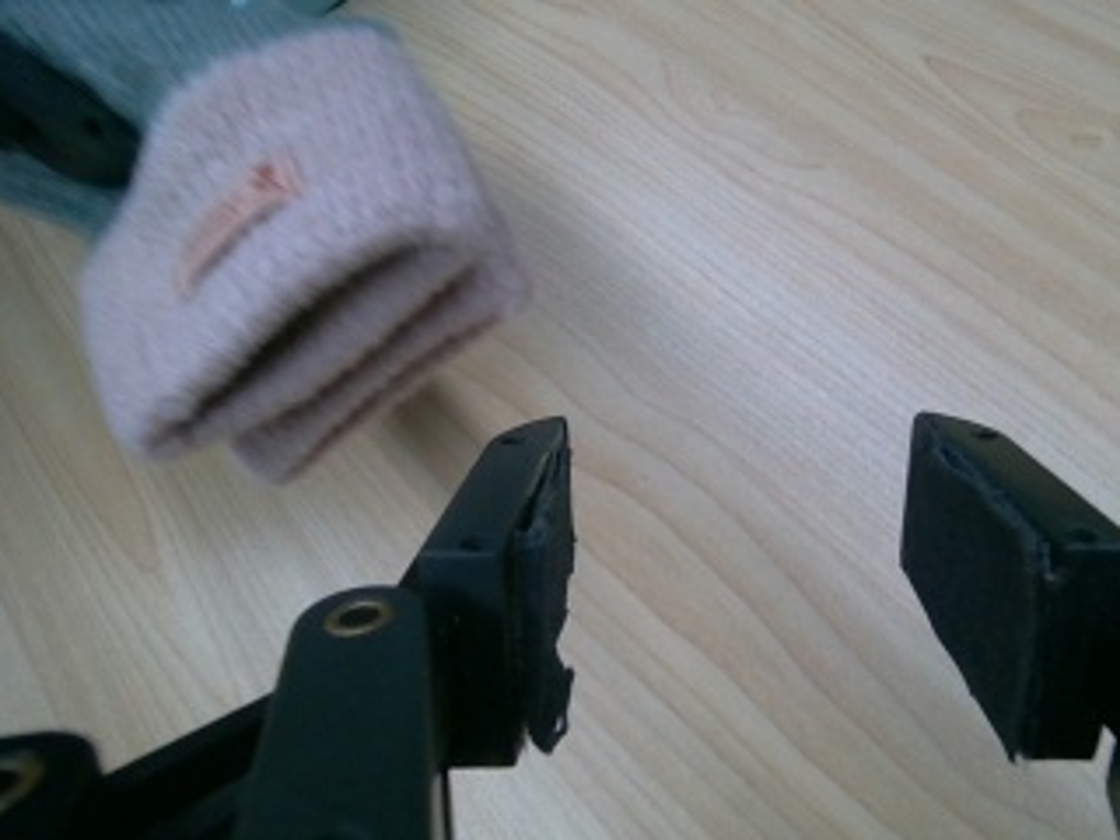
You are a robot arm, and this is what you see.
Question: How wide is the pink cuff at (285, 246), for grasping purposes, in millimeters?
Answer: 81

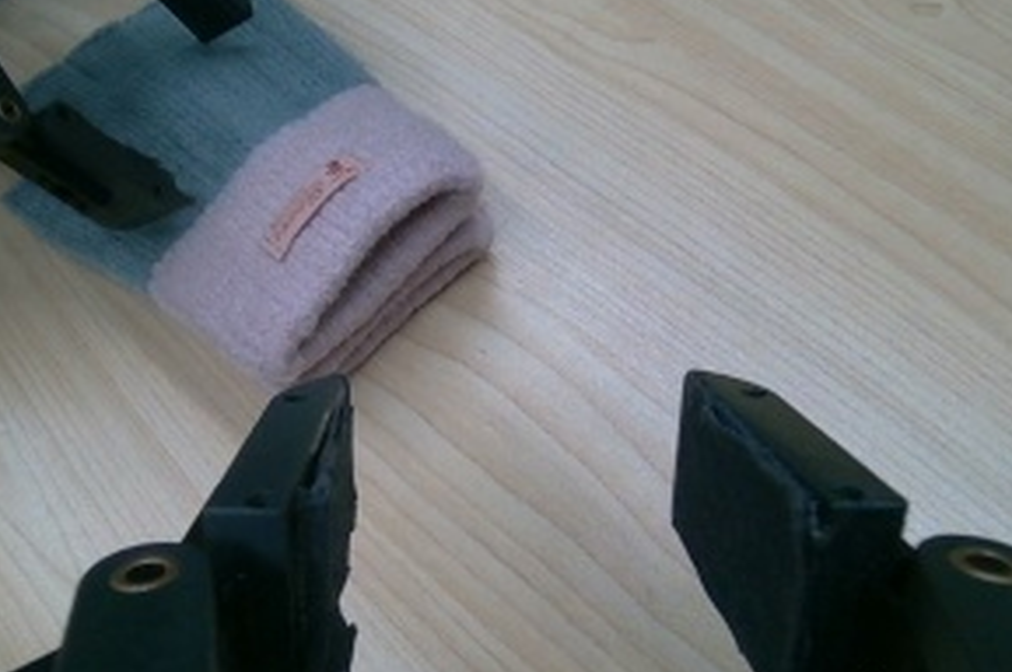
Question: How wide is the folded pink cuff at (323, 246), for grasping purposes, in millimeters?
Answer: 77

